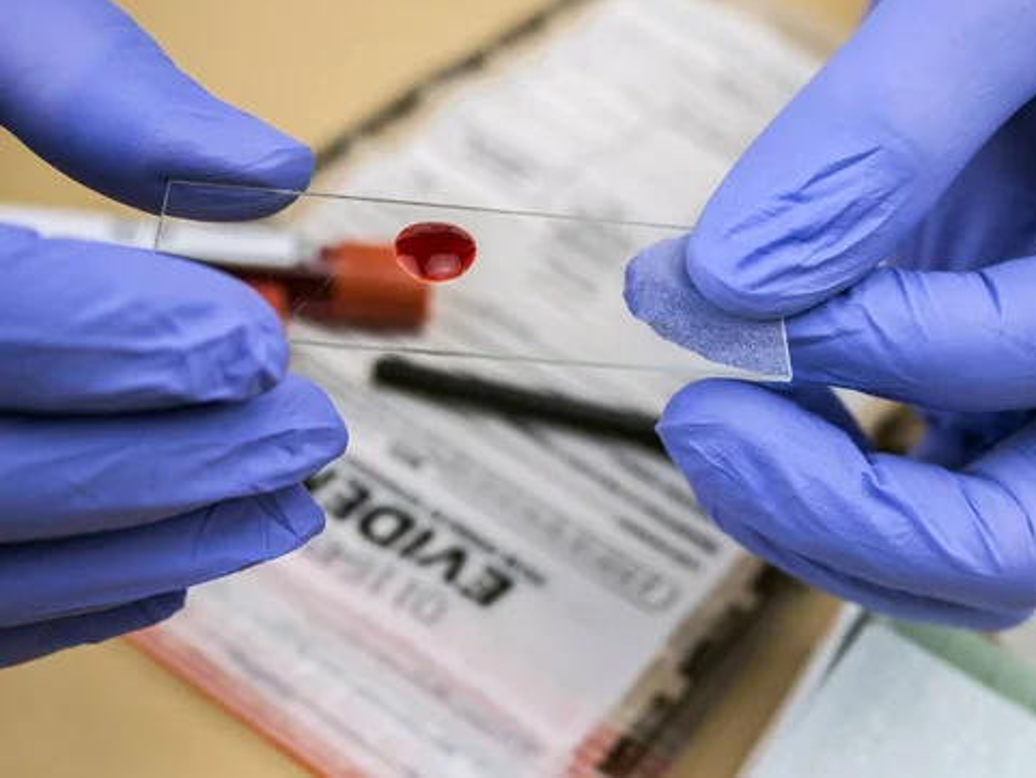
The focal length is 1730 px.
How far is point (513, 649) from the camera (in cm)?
34.0
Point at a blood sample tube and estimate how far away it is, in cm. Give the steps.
Position in the image: (315, 276)
Edges: (171, 238), (429, 307)
Span in pixels = √((429 − 171)² + (307 − 238)²) = 267 px
Actual span ≈ 5.2 cm
Distance = focal length × actual span ÷ span in pixels = 1730 × 5.2 ÷ 267 = 33.7 cm
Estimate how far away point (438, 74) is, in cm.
43.9
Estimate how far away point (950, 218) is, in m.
0.353
